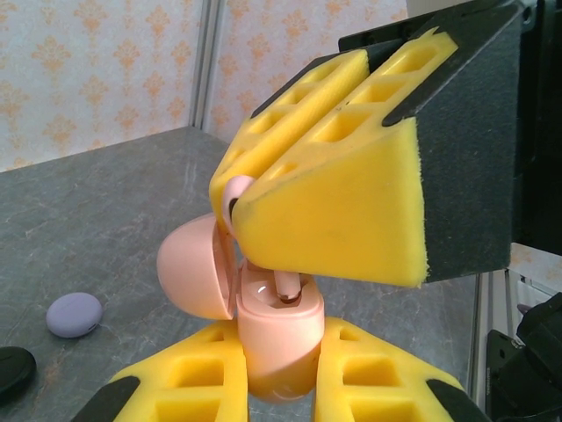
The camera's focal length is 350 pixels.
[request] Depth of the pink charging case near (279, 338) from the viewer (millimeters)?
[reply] It's roughly 71 mm from the lens.
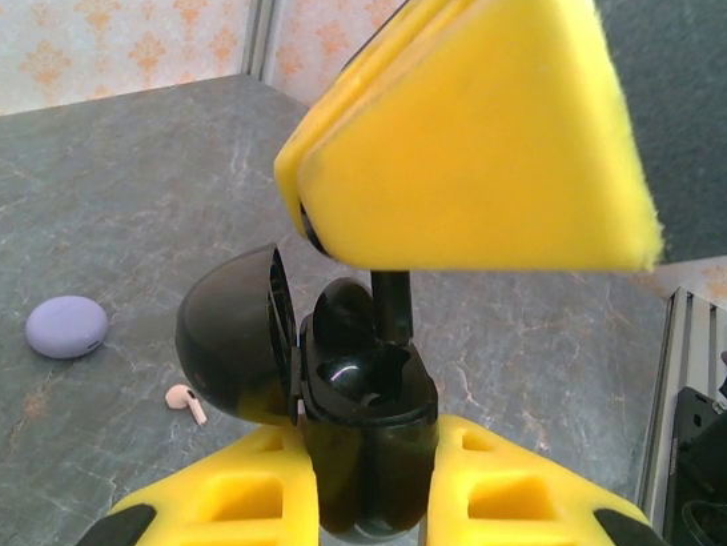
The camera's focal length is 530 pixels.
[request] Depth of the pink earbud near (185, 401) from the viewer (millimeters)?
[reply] It's roughly 346 mm from the lens.
